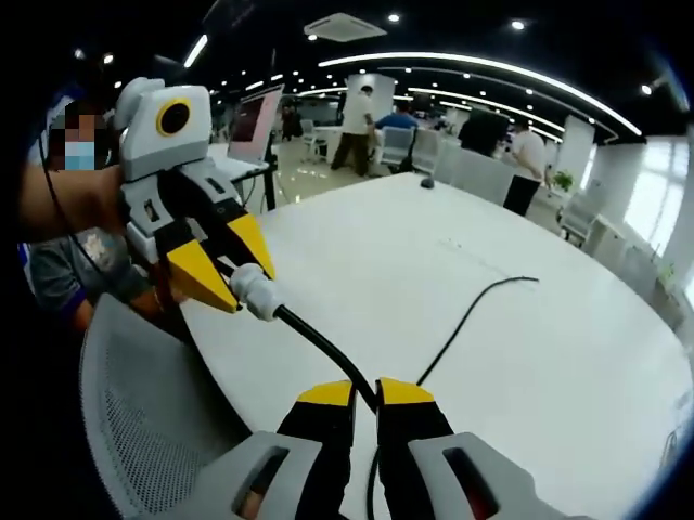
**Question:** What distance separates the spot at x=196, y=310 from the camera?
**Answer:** Around 339 mm.

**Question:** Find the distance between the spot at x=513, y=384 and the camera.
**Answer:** Around 265 mm.

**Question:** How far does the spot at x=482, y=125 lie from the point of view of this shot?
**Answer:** Around 2098 mm.

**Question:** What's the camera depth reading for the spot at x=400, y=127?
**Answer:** Around 2412 mm.

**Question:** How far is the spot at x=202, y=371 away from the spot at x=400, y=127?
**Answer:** Around 2980 mm.

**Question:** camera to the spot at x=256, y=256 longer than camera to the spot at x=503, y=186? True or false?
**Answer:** False.

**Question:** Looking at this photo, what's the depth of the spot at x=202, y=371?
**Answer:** Around 267 mm.

